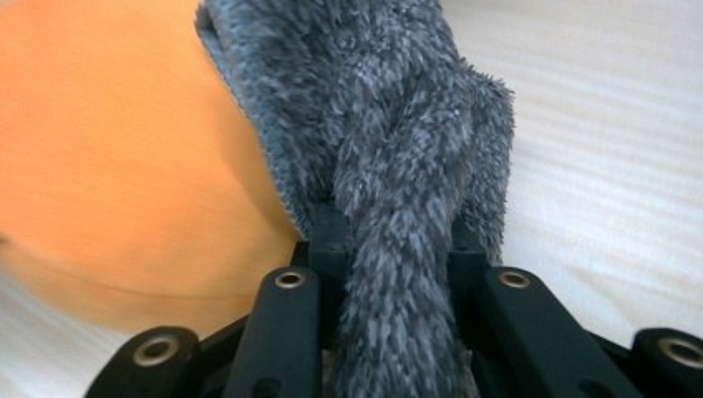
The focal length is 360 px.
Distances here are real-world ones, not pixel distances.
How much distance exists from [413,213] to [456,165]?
1.7 cm

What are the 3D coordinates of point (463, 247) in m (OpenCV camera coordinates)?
(0.025, 0.011, 0.080)

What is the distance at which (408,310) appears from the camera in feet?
0.227

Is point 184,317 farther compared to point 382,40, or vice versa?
point 184,317

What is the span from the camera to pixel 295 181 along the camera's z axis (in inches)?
4.07

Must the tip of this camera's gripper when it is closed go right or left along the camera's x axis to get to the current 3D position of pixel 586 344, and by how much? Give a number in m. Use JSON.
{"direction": "right", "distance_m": 0.027}

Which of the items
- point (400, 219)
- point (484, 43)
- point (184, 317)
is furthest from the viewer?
point (484, 43)

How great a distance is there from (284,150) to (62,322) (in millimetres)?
151

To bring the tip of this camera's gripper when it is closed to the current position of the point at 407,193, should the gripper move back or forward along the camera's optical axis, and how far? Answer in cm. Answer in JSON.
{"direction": "back", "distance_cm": 3.1}

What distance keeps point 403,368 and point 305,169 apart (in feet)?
0.191

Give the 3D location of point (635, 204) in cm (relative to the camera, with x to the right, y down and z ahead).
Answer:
(13.3, 0.2, 16.6)

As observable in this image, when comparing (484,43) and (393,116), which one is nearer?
(393,116)

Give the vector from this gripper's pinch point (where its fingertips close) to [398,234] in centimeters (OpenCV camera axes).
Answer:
(0.1, -0.1, -3.6)

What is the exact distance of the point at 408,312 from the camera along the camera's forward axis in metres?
0.069

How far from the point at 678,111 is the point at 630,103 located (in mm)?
22

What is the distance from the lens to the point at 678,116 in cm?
18.5

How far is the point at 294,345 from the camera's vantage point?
0.183 feet

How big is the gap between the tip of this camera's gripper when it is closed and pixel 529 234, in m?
0.090

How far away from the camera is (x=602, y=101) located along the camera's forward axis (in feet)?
0.635

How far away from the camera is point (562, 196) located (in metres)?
0.171

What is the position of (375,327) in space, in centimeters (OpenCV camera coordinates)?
(0.5, 2.4, 6.8)

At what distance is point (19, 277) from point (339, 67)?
191 millimetres

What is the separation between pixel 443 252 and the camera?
0.077 m

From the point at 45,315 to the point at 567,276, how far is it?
9.42 inches

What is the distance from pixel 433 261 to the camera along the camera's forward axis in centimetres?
7.4

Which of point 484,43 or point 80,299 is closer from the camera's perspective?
point 80,299

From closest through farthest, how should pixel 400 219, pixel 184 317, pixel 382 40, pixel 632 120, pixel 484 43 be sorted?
pixel 400 219 → pixel 382 40 → pixel 184 317 → pixel 632 120 → pixel 484 43
